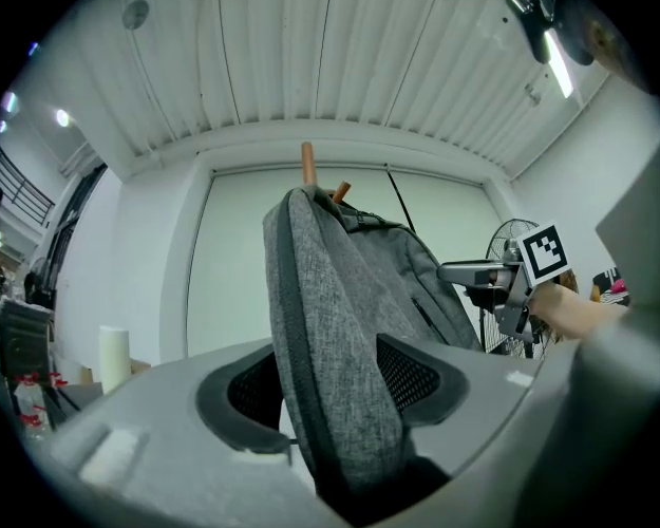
Operator: Calculate the distance from the spot at pixel x=258, y=272 to the spot at pixel x=200, y=188. (in feet)
Robot: roughly 3.1 ft
Operator: camera to the spot at pixel x=297, y=171 longer than camera to the spot at pixel x=258, y=272?
Robot: yes
Operator: Estimate how far from the lens the spot at pixel x=412, y=177 is. (in feet)
Robot: It's about 4.8 ft away.
